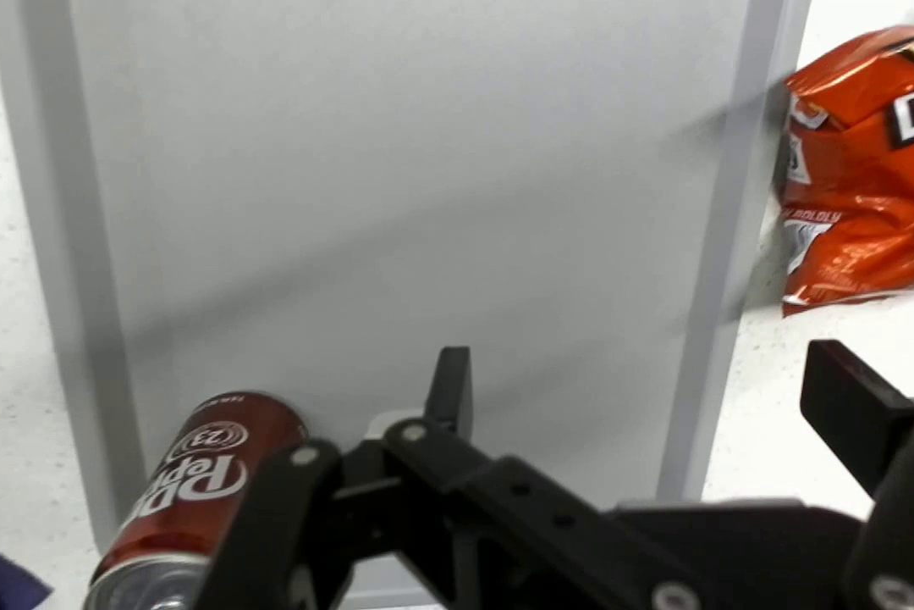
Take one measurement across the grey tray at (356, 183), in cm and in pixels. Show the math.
Actual size: about 30.3 cm
Edge pixels: (41, 274), (748, 274)
Apparent size = 748 - 41 = 707 px
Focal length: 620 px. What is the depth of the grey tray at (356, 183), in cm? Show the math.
Distance = focal length * actual size / apparent size = 620 * 30.3 / 707 = 26.6 cm
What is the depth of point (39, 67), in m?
0.221
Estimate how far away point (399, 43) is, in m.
0.249
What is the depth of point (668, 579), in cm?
7.0
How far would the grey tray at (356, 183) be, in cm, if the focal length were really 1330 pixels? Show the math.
Distance = focal length * actual size / apparent size = 1330 * 30.3 / 707 = 57.0 cm
